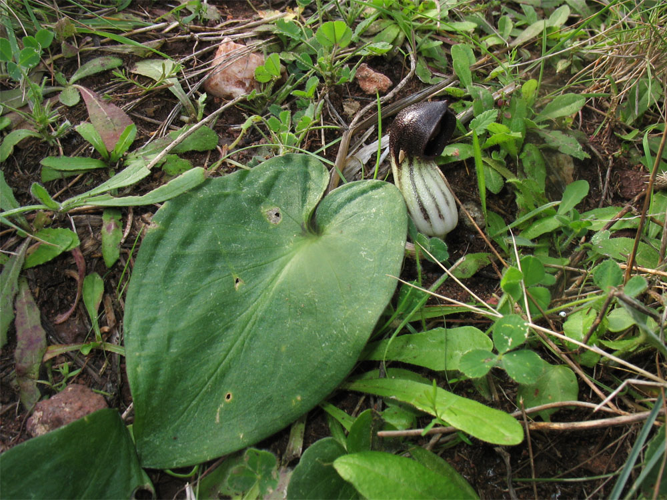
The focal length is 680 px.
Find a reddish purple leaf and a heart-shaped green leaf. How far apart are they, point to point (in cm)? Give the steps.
Reddish purple leaf: at (27, 345), depth: about 21.5 cm
Heart-shaped green leaf: at (253, 304), depth: about 20.6 cm
Difference across the image: about 7.4 cm
Depth difference = 21.5 - 20.6 = 0.9 cm
Total distance = sqrt(difference across the image^2 + depth difference^2) = sqrt(7.4^2 + 0.9^2) = 7.5 cm
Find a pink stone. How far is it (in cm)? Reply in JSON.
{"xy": [64, 409], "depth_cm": 20.2}
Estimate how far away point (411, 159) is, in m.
0.237
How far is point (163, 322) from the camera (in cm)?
20.3
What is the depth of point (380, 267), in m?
0.207
